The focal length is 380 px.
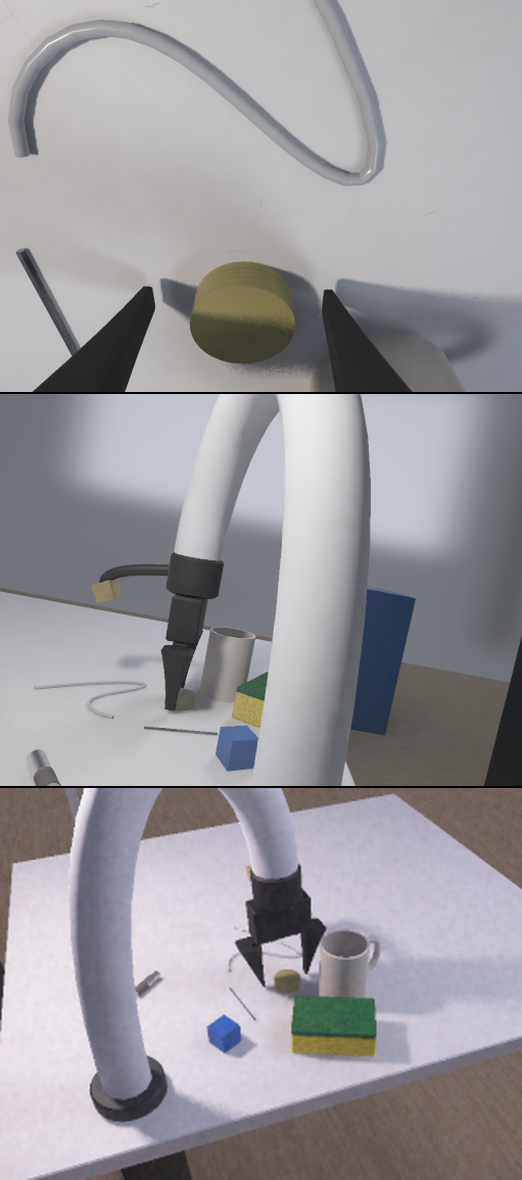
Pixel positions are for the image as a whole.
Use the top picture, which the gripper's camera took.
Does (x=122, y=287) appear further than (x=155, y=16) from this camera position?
Yes

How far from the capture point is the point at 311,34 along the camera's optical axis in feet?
0.348

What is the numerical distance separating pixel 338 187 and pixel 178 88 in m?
0.061

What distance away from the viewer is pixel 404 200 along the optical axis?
131 mm

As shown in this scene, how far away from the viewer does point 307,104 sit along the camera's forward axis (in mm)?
115

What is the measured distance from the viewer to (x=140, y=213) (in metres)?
0.131

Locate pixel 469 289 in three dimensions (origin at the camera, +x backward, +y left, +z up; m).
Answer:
(-0.150, -0.083, -0.037)

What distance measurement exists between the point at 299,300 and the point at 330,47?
95 mm

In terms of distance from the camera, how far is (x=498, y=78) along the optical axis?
0.112m

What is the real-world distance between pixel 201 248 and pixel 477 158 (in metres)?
0.100

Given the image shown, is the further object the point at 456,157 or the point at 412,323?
the point at 412,323

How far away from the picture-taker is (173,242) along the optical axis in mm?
137

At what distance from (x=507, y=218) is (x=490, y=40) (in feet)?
0.209

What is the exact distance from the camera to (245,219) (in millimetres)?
133

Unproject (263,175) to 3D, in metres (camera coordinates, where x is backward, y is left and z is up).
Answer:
(-0.125, -0.001, 0.007)

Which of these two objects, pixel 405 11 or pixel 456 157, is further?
pixel 456 157

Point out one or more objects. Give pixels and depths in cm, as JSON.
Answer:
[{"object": "cap", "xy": [243, 313], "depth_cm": 13.4}]

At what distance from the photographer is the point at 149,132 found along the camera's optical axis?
0.118 m
